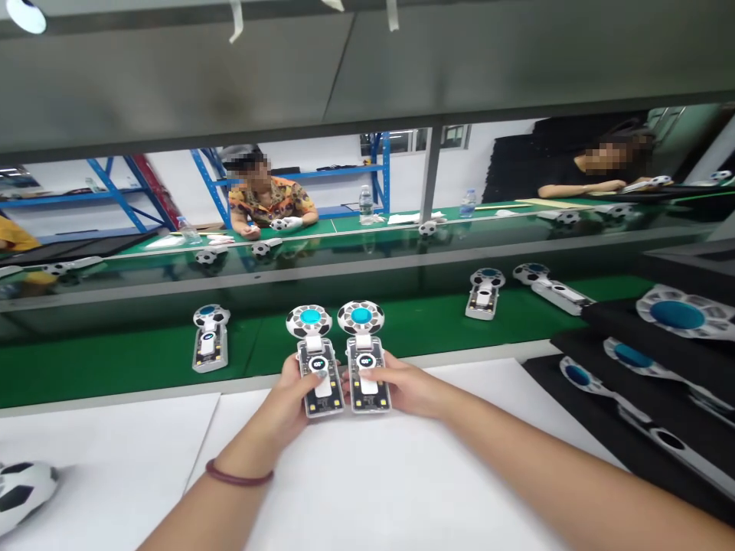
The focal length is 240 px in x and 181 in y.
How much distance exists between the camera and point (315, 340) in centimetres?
31.5

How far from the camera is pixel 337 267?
808 millimetres

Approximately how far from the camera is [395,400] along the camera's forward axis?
0.979 feet

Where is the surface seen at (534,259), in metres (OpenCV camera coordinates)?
(0.642, -0.081, 1.023)

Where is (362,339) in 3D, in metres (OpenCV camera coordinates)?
(-0.008, 0.113, 0.322)

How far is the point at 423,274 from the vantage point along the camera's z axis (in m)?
1.190

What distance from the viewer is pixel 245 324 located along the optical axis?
474 millimetres

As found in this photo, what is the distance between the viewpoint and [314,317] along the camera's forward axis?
0.322 metres

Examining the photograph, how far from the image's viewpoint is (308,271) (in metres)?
0.770

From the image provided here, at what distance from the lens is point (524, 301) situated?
1.901 feet

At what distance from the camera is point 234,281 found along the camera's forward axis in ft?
2.135
